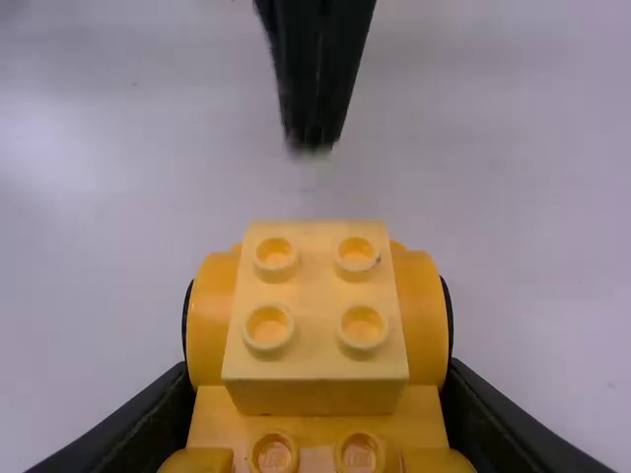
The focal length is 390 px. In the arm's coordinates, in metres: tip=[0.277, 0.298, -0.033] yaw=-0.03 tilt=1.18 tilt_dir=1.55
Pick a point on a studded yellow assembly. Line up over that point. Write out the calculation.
Studded yellow assembly: pixel (315, 306)
Spot straight below the gripper: (319, 382)
Gap right in the picture ≈ 0.000 m
Gap up in the picture ≈ 0.001 m
Picture right, in the arm's axes = (cos(yaw), sin(yaw)) = (cos(-0.03), sin(-0.03)) = (1.000, -0.030)
Picture up, in the arm's axes = (-sin(yaw), cos(yaw)) = (0.030, 1.000)
Move = gap right · picture right + gap up · picture up = 0.000 · (1.000, -0.030) + 0.001 · (0.030, 1.000) = (0.000, 0.001) m
Goal = tip + move = (0.277, 0.298) + (0.000, 0.001) = (0.277, 0.299) m
Distance to move = √(0.000² + 0.001²) = 0.001 m
Lined up before the move (within 0.02 m)? 0.001 < 0.02, so yes
